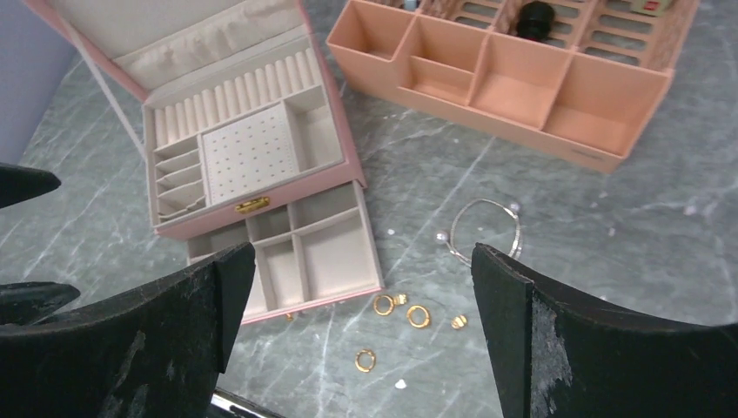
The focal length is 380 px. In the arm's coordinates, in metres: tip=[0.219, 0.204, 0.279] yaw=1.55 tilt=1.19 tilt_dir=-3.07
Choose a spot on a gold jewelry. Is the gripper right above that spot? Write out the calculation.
Gold jewelry: at (419, 316)
Where the gripper would land: (429, 301)
Offset right in the picture ≈ -0.012 m
Offset up in the picture ≈ -0.015 m
Picture right, in the arm's axes = (cos(yaw), sin(yaw)) = (cos(1.55), sin(1.55)) = (0.021, 1.000)
Picture up, in the arm's axes = (-sin(yaw), cos(yaw)) = (-1.000, 0.021)
Move = offset right · picture right + offset up · picture up = -0.012 · (0.021, 1.000) + (-0.015) · (-1.000, 0.021) = (0.015, -0.012) m
Target = tip + move = (0.219, 0.204) + (0.015, -0.012) = (0.234, 0.192) m
Distance to move = √(0.015² + (-0.012)²) = 0.019 m
Lined up (within 0.02 m)? 0.019 < 0.02, so yes
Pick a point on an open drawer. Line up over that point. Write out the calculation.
Open drawer: at (331, 252)
Where the gripper would land: (429, 301)
Offset right in the picture ≈ -0.108 m
Offset up in the picture ≈ 0.055 m
Picture right, in the arm's axes = (cos(yaw), sin(yaw)) = (cos(1.55), sin(1.55)) = (0.021, 1.000)
Picture up, in the arm's axes = (-sin(yaw), cos(yaw)) = (-1.000, 0.021)
Move = offset right · picture right + offset up · picture up = -0.108 · (0.021, 1.000) + 0.055 · (-1.000, 0.021) = (-0.057, -0.107) m
Target = tip + move = (0.219, 0.204) + (-0.057, -0.107) = (0.162, 0.097) m
Distance to move = √((-0.057)² + (-0.107)²) = 0.121 m
Lined up to begin with (within 0.02 m)? 0.121 ≥ 0.02, so no
